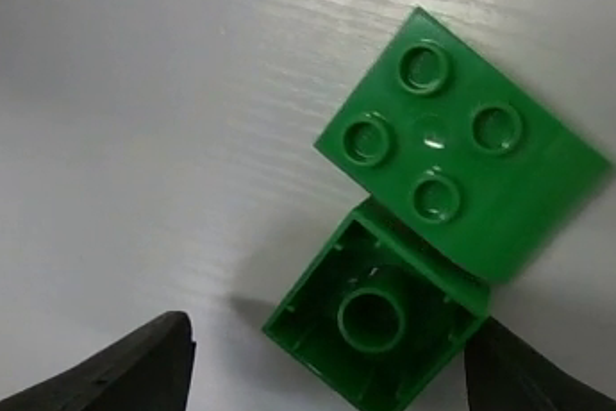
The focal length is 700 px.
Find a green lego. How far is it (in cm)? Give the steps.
Pixel: (441, 140)
Edges: (365, 77), (554, 230)
Apparent size = sqrt((554 - 365)^2 + (230 - 77)^2) = 243 px
Physical size: about 4.5 cm
Depth = focal length * physical size / apparent size = 700 * 4.5 / 243 = 13.0 cm
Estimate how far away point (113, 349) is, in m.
0.12
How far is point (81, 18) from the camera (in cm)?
15.5
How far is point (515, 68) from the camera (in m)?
0.14
